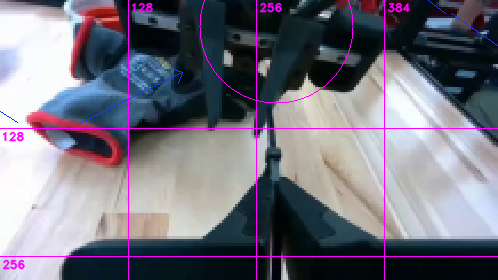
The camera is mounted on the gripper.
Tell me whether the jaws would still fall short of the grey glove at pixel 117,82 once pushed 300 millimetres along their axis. No
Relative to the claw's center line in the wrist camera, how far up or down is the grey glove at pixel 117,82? Up: 28 millimetres
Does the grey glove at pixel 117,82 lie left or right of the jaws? Left
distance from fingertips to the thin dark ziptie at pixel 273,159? 12 millimetres
